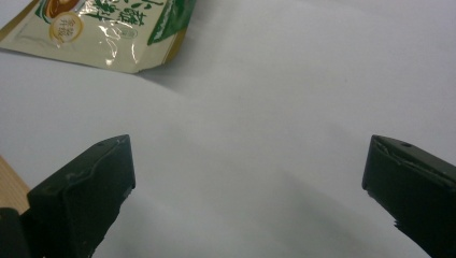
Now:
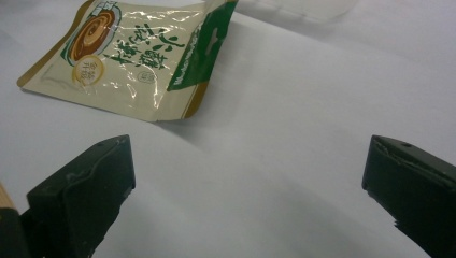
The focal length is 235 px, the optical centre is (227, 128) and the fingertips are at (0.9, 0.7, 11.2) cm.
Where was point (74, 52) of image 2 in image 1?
[50, 9]
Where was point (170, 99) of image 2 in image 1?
[150, 51]
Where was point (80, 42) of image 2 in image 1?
[55, 0]
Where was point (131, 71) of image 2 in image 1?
[111, 27]
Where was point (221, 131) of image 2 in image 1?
[200, 79]
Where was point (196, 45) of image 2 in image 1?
[174, 1]
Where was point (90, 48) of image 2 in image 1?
[67, 6]
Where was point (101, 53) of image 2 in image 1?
[79, 10]
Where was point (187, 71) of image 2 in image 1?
[166, 25]
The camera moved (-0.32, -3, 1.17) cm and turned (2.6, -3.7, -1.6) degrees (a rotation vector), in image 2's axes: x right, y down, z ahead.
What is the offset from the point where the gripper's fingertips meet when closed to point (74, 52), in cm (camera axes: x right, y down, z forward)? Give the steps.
Match in image 1: (50, 9)
Lens distortion: small
With the camera's turn undone = (50, 9) rotated by (-2.6, 3.7, 1.6) degrees = (79, 23)
Shift in y = 23 - 52 = -29 px
Pixels from centre = 23 - 128 = -105 px
Depth = (focal length * move down - pixels from centre * move ahead) / shift = (235 * (-3) - (-105) * 1.17) / (-29) = (-705 - (-122.85)) / (-29) = -582.15 / (-29) = 20.1 cm
Right of the camera ≈ -13.2 cm
Down from the camera ≈ -6.6 cm
From the fingertips = (right, down, depth) - fingertips = (-13.2, -6.6, 20.1) - (0.9, 0.7, 11.2) = (-14.1, -7.3, 8.9) cm
Between the fingers? no
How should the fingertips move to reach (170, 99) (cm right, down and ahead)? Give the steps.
Match in image 1: (150, 51)
Lens distortion: small
With the camera's turn undone = (150, 51) rotated by (-2.6, 3.7, 1.6) degrees = (169, 62)
Shift in y = 62 - 99 = -37 px
Pixels from centre = 62 - 128 = -66 px
Depth = (focal length * move down - pixels from centre * move ahead) / shift = (235 * (-3) - (-66) * 1.17) / (-37) = (-705 - (-77.22)) / (-37) = -627.78 / (-37) = 17.0 cm
Right of the camera = (x - centre x) * depth / focal length = (170 - 227) * 17.0 / 235 = -4.1 cm
Down from the camera = (y - centre y) * depth / focal length = (99 - 128) * 17.0 / 235 = -2.1 cm
From the fingertips = (right, down, depth) - fingertips = (-4.1, -2.1, 17.0) - (0.9, 0.7, 11.2) = (-5.0, -2.8, 5.8) cm
Between the fingers? no
